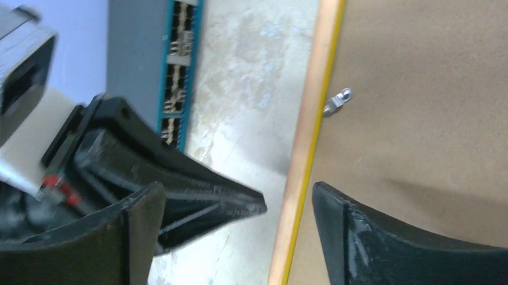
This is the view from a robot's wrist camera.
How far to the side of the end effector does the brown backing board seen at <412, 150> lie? right by 9.1 cm
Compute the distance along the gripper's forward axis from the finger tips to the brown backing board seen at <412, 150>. 1.2 cm
